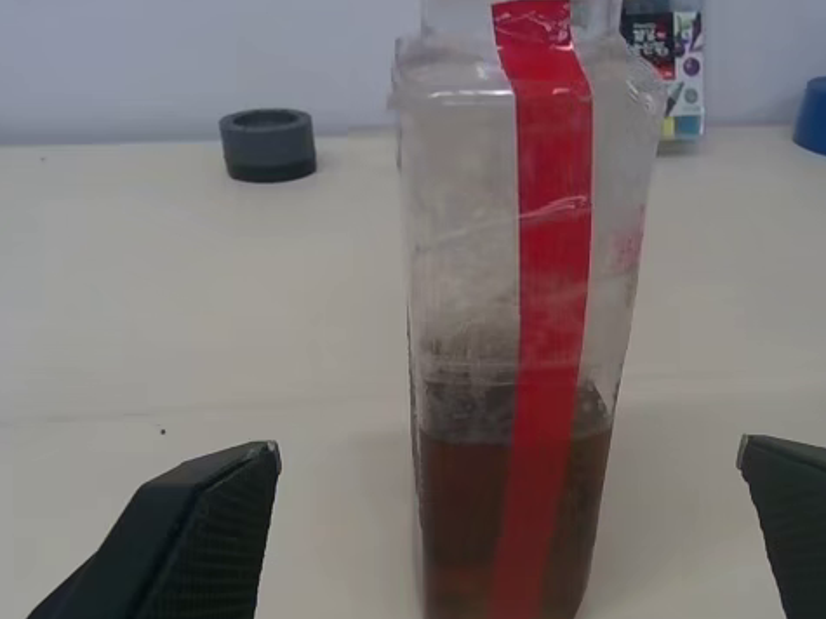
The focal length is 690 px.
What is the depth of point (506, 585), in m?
0.161
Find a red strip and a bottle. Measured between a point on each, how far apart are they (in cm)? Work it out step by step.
Red strip: at (541, 66), depth ≈ 11.1 cm
Bottle: at (531, 112), depth ≈ 11.0 cm
Offset across the image ≈ 0.8 cm
Depth offset = 11.1 − 11.0 = 0.1 cm
Total distance = √(offset across the image² + depth offset²) = √(0.8² + 0.1²) = 0.8 cm
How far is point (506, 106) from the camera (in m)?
0.110
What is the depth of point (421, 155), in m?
0.114
